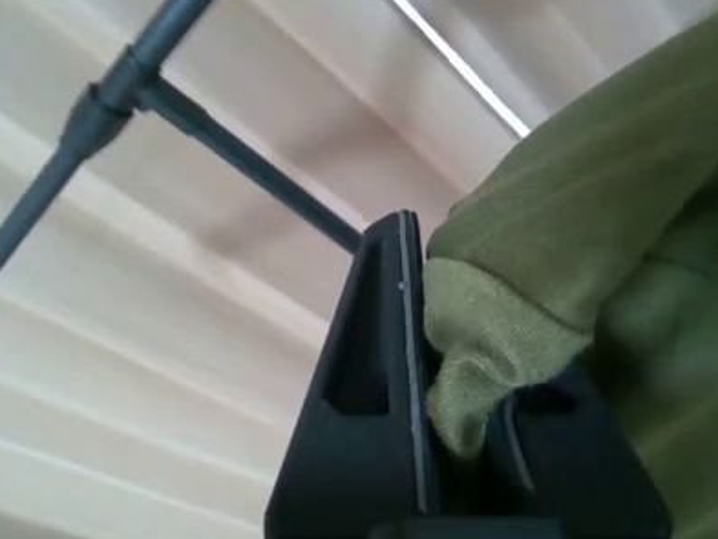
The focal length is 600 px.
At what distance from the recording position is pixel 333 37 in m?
0.59

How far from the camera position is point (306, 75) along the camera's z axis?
0.62m

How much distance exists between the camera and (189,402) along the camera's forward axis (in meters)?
0.93

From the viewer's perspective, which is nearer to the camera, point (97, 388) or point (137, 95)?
point (137, 95)

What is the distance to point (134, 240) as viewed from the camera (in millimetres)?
722

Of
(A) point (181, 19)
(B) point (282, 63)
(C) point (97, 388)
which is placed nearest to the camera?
(A) point (181, 19)

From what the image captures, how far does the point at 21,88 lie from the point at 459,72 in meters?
0.45

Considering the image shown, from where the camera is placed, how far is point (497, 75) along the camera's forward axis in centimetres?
64.2

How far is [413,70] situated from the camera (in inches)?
24.21

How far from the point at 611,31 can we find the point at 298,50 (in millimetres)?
343

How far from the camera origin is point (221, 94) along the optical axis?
0.63 metres

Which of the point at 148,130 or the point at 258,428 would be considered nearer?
the point at 148,130

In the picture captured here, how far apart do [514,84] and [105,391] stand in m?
0.71

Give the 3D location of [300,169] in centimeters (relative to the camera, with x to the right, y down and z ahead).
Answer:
(-6.6, -11.6, 68.7)

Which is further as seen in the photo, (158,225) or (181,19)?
(158,225)

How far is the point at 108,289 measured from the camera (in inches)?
30.63

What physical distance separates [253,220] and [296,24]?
0.756 feet

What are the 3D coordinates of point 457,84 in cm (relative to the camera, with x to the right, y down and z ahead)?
(10.6, -19.8, 62.9)

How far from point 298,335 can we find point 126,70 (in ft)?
1.69

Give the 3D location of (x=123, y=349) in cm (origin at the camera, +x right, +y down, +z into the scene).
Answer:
(-32.8, 11.2, 84.9)

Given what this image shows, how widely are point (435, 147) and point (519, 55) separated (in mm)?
133

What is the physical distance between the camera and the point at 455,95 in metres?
0.64

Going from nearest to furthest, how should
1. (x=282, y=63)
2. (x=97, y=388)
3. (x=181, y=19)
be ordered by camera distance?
(x=181, y=19), (x=282, y=63), (x=97, y=388)
